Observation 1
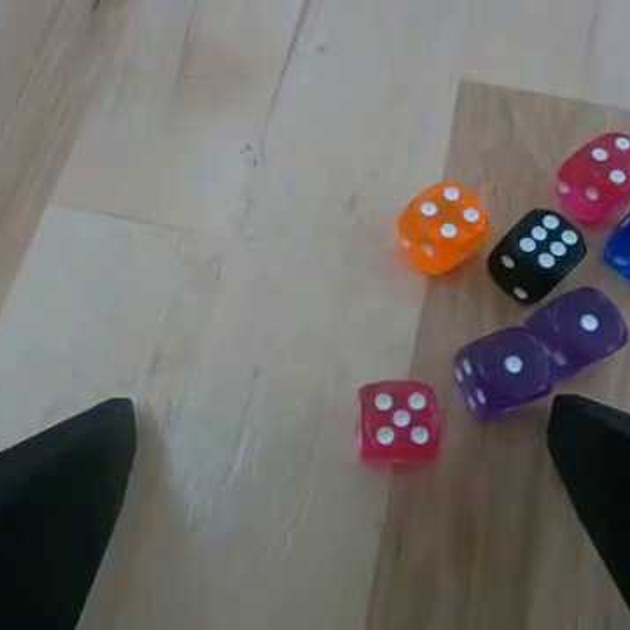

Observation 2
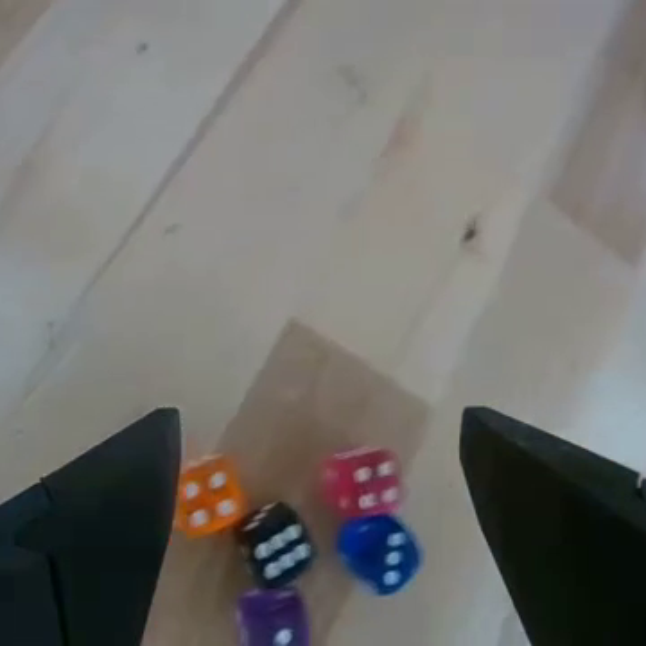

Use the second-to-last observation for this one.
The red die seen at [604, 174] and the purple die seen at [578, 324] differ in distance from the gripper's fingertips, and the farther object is the red die.
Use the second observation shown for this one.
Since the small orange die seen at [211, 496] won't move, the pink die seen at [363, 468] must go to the left in the image to meet it.
